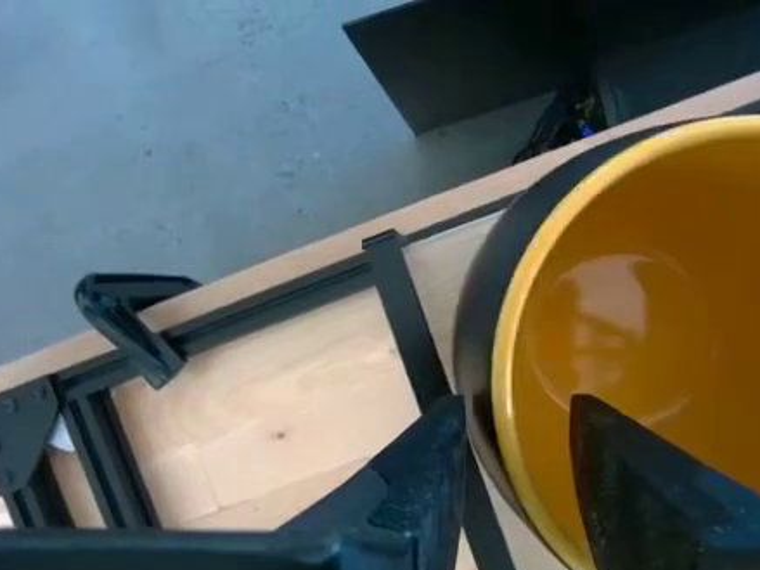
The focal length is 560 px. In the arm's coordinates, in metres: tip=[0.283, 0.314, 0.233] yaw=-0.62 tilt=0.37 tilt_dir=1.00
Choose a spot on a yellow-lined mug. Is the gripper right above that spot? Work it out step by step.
Yellow-lined mug: at (741, 278)
Going straight down, the gripper lands at: (515, 415)
Offset right in the picture ≈ 0.061 m
Offset up in the picture ≈ 0.030 m
Picture right, in the arm's axes = (cos(yaw), sin(yaw)) = (cos(-0.62), sin(-0.62)) = (0.814, -0.581)
Picture up, in the arm's axes = (-sin(yaw), cos(yaw)) = (0.581, 0.814)
Move = offset right × picture right + offset up × picture up = 0.061 × (0.814, -0.581) + 0.030 × (0.581, 0.814) = (0.067, -0.011) m
New position = tip + move = (0.283, 0.314) + (0.067, -0.011) = (0.350, 0.303) m
Distance to move = √(0.067² + (-0.011)²) = 0.068 m
Lined up (within 0.02 m)? 0.068 ≥ 0.02, so no
